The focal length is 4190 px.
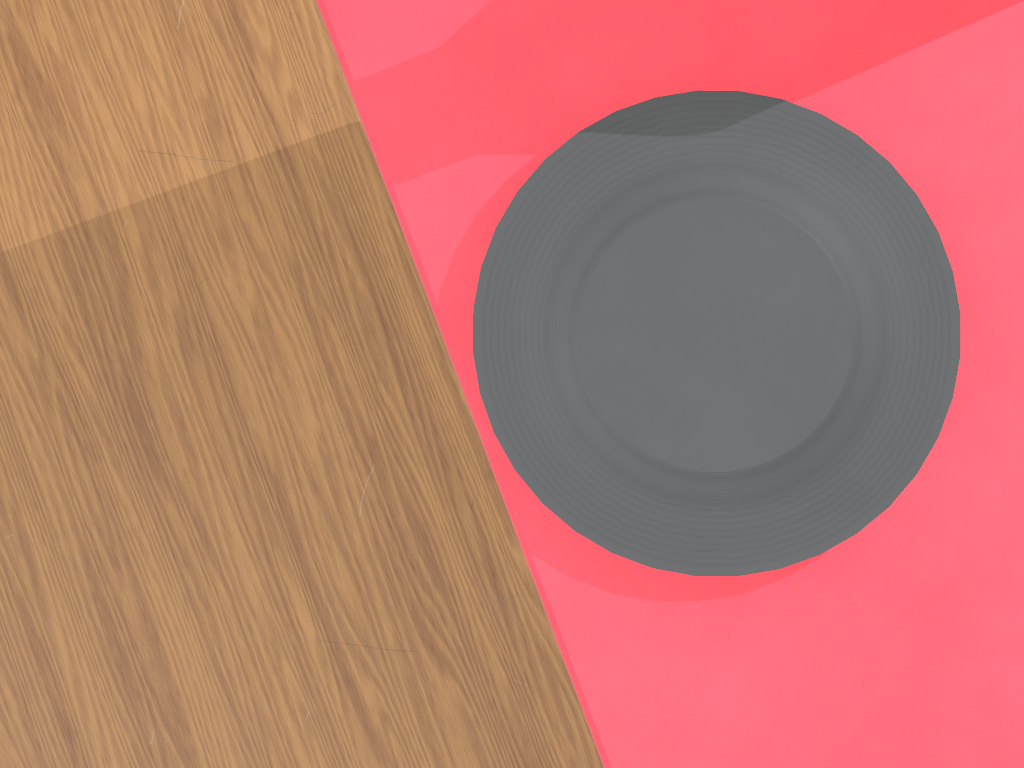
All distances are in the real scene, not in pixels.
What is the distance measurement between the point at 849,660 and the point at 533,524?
128mm

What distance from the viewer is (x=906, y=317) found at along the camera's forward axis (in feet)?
5.124

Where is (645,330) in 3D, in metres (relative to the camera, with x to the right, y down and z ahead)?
(0.050, -0.020, 1.568)

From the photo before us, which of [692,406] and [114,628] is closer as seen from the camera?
[692,406]

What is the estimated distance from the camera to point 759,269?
1.570 meters

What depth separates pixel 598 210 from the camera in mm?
1567

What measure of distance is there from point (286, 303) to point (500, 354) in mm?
853

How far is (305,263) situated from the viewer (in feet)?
7.883

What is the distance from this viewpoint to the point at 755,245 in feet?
5.155

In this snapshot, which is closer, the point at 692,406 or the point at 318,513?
the point at 692,406

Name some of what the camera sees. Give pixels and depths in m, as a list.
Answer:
- plate (716,333): 1.568 m

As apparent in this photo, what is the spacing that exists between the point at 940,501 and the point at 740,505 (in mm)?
76

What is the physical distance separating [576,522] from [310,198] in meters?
0.880

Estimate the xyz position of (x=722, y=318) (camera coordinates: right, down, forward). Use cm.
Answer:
(7.9, -2.5, 156.9)

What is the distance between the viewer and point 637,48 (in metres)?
1.581

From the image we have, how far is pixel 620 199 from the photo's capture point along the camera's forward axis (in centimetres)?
156.8

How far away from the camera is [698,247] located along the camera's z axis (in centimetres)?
157.1
